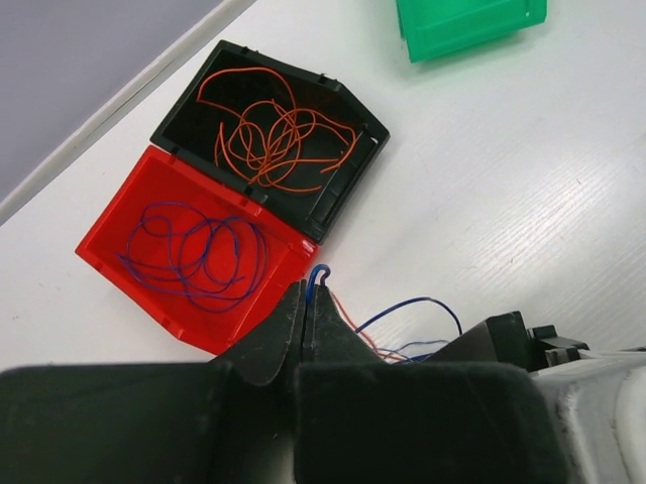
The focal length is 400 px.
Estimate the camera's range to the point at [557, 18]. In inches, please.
About 14.3 in.
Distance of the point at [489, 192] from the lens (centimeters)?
I'd say 34.1 cm.
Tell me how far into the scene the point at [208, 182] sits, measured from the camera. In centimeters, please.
33.2 cm, roughly.
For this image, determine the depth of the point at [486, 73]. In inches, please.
It's roughly 14.6 in from the lens.
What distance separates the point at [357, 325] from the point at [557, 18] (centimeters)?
Approximately 33.9 cm.
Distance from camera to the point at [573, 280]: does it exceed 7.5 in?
Yes.
